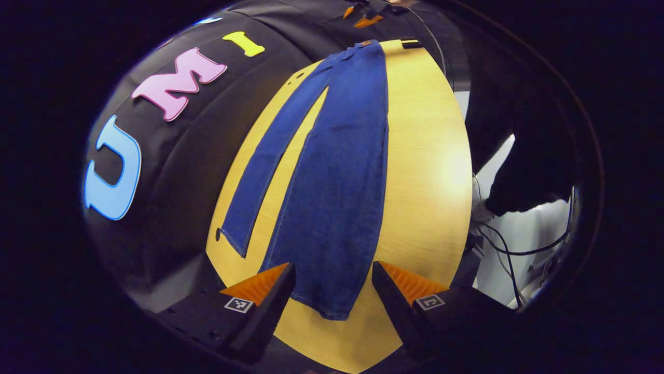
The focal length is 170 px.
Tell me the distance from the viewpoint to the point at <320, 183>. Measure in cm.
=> about 26.9 centimetres
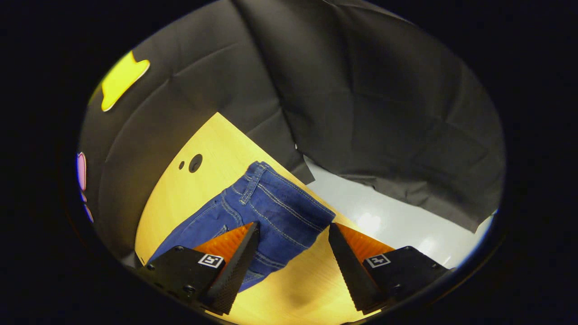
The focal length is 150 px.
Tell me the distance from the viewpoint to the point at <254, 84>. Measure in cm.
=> about 35.2 centimetres
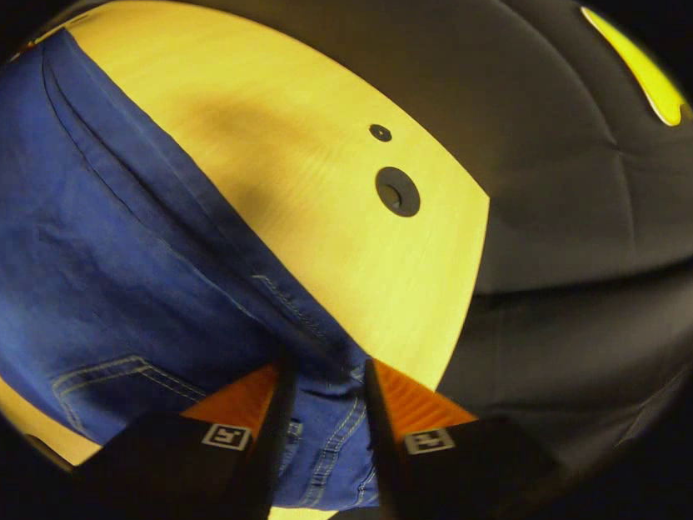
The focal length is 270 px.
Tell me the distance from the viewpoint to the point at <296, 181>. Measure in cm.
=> about 17.6 centimetres
